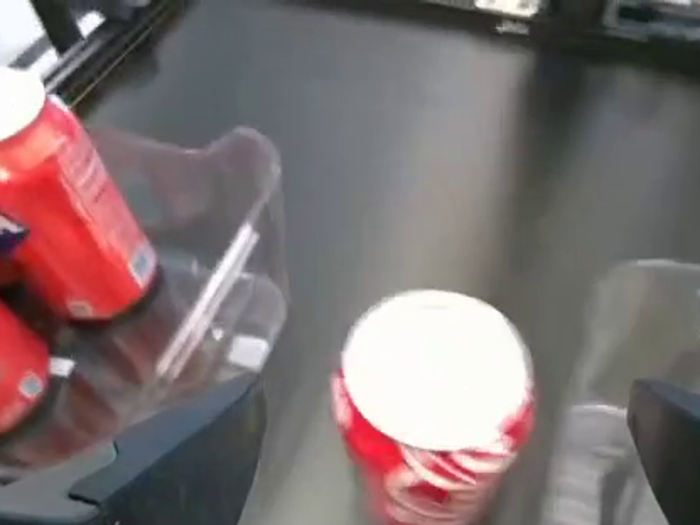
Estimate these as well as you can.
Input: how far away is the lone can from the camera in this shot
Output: 6.4 in
